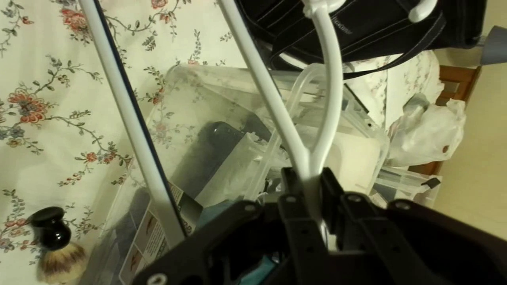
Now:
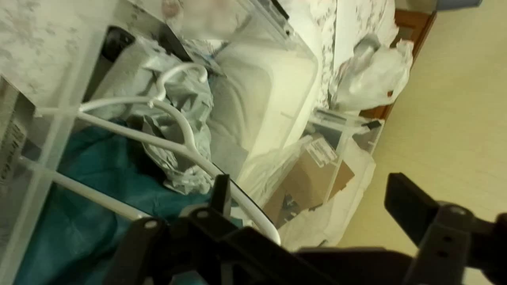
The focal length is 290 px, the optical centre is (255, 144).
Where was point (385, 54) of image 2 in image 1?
[436, 113]
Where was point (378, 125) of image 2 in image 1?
[438, 182]
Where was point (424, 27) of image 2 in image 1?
[470, 81]
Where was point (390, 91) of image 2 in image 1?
[445, 147]
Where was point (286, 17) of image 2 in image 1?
[367, 111]
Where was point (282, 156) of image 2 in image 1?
hidden
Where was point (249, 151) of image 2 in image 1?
hidden
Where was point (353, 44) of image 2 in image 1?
[403, 104]
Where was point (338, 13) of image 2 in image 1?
[388, 81]
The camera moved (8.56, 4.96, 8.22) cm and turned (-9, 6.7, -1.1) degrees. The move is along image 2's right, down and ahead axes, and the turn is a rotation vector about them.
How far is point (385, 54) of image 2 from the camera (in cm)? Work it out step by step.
Match in image 1: (436, 113)
Lens distortion: small
Without the rotation = (436, 113) rotated by (9, -6.7, 1.1) degrees = (397, 72)
Disparity in y = 72 − 54 = 18 px
Pixels from centre = 72 − 144 = -72 px
Depth = (focal length × move down − pixels from centre × move ahead) / disparity = (290 × 4.96 − (-72) × 8.22) / 18 = (1438.4 − (-591.84)) / 18 = 2030.24 / 18 = 112.8 cm
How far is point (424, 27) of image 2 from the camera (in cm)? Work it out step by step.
Match in image 1: (470, 81)
Lens distortion: small
Without the rotation = (470, 81) rotated by (9, -6.7, 1.1) degrees = (431, 42)
Disparity in y = 42 − 27 = 15 px
Pixels from centre = 42 − 144 = -102 px
Depth = (focal length × move down − pixels from centre × move ahead) / disparity = (290 × 4.96 − (-102) × 8.22) / 15 = (1438.4 − (-838.44)) / 15 = 2276.84 / 15 = 151.8 cm
